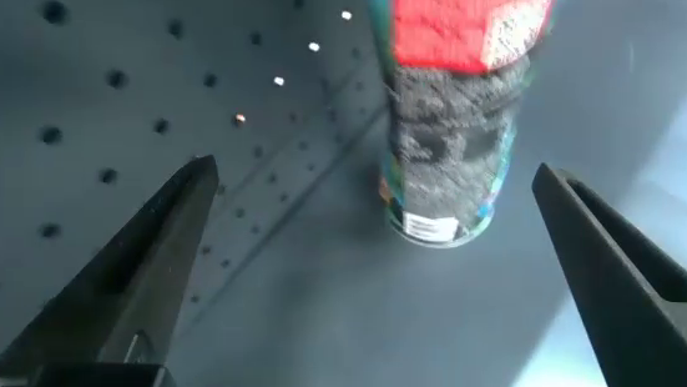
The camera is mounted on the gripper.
**I need to know which is nearer the camera, the surface at (392, 234) or the surface at (569, 46).**
Should be the surface at (392, 234).

**I need to know which is nearer the camera, the surface at (201, 29) or the surface at (596, 104).**
Should be the surface at (201, 29).

**what is distance between the surface at (392, 234) and the surface at (201, 29)**
It comes to 15.0 cm.

**what is distance of the surface at (372, 362) to the camera**
It's roughly 21.1 cm from the lens.

**Tell me how far it is between the surface at (461, 267) and the surface at (685, 202).**
Around 13.9 cm.

